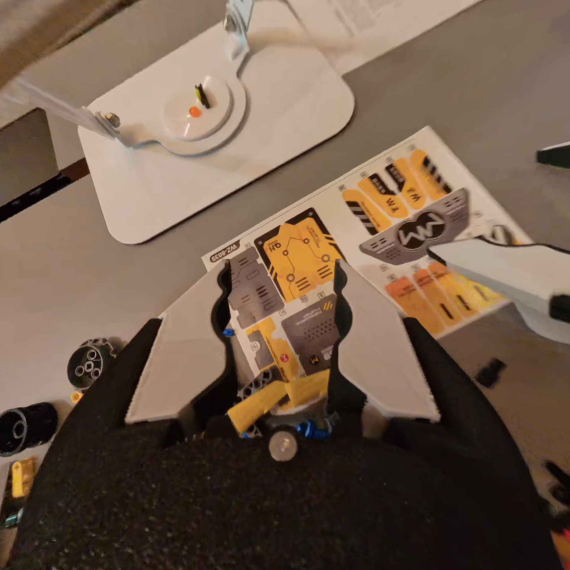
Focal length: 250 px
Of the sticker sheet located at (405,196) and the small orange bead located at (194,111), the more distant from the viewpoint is the small orange bead.
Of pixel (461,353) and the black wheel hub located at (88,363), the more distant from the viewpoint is the black wheel hub located at (88,363).
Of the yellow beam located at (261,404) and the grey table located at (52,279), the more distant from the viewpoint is the grey table.
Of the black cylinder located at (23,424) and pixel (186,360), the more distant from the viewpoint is the black cylinder located at (23,424).
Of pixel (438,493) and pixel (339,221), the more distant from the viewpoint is pixel (339,221).
